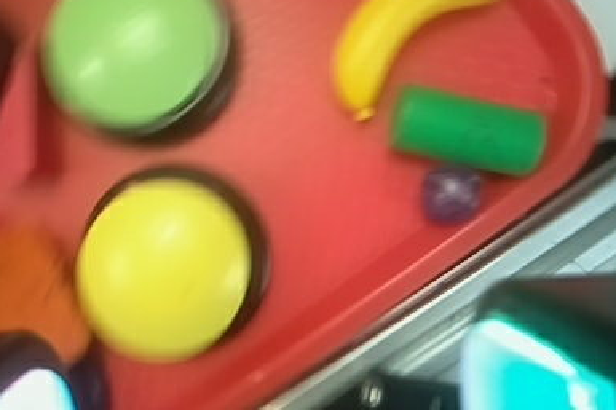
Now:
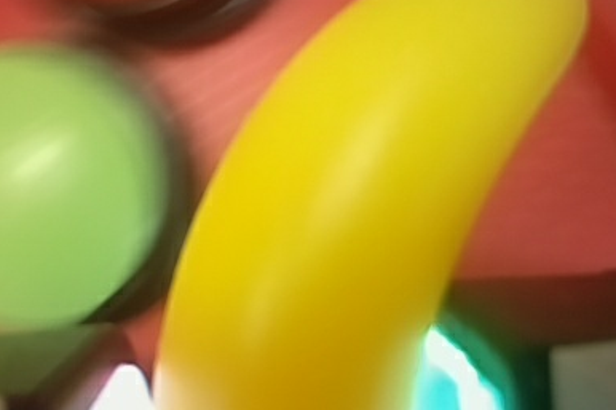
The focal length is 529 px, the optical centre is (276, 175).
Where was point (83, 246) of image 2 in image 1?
[177, 62]
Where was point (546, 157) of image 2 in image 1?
[458, 19]
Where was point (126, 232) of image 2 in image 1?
[202, 53]
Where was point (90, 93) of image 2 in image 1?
out of view
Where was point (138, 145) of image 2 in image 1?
[207, 4]
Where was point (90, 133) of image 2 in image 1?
out of view
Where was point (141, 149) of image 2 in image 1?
[209, 5]
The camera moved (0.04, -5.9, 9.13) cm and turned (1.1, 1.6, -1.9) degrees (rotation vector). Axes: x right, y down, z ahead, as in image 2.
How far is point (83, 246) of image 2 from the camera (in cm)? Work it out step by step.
Same point in image 1: (177, 62)
Lens distortion: small
Without the rotation = (177, 62) rotated by (-1.1, -1.6, 1.9) degrees = (166, 69)
Disparity in y = 69 - 246 = -177 px
Pixels from centre = 69 - 175 = -106 px
Depth = (focal length · move down - pixels from centre · move ahead) / disparity = (529 · (-5.9) - (-106) · 9.13) / (-177) = (-3121.1 - (-967.78)) / (-177) = -2153.32 / (-177) = 12.2 cm
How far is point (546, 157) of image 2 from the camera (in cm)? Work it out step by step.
Same point in image 1: (458, 19)
Lens distortion: small
Without the rotation = (458, 19) rotated by (-1.1, -1.6, 1.9) degrees = (446, 37)
Disparity in y = 37 - 157 = -120 px
Pixels from centre = 37 - 175 = -138 px
Depth = (focal length · move down - pixels from centre · move ahead) / disparity = (529 · (-5.9) - (-138) · 9.13) / (-120) = (-3121.1 - (-1259.94)) / (-120) = -1861.16 / (-120) = 15.5 cm
